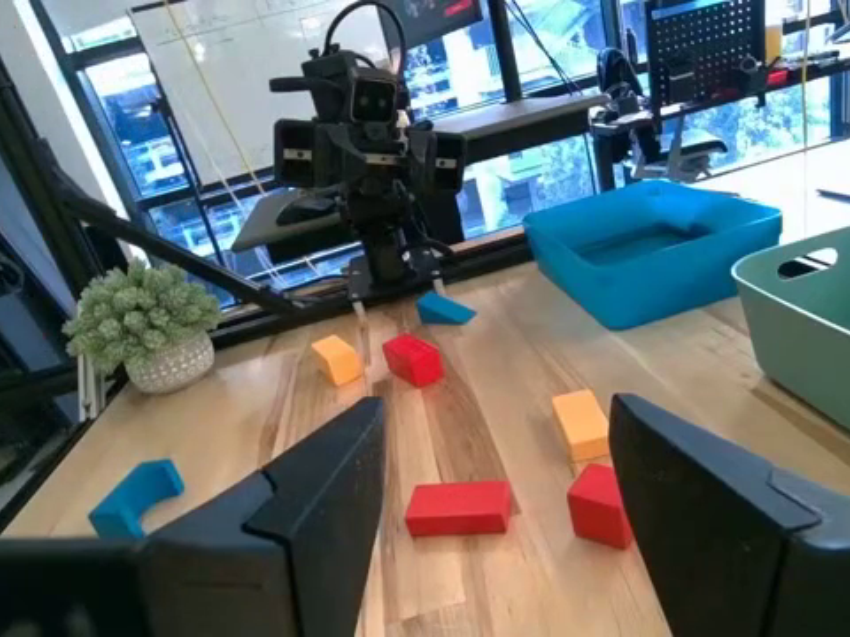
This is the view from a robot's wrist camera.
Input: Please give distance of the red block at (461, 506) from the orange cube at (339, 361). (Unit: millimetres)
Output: Approximately 256 millimetres
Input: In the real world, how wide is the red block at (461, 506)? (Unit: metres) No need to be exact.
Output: Approximately 0.03 metres
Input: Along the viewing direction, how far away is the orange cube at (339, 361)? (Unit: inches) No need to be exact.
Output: Approximately 22 inches
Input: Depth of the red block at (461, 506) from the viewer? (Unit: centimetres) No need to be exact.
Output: Approximately 34 centimetres
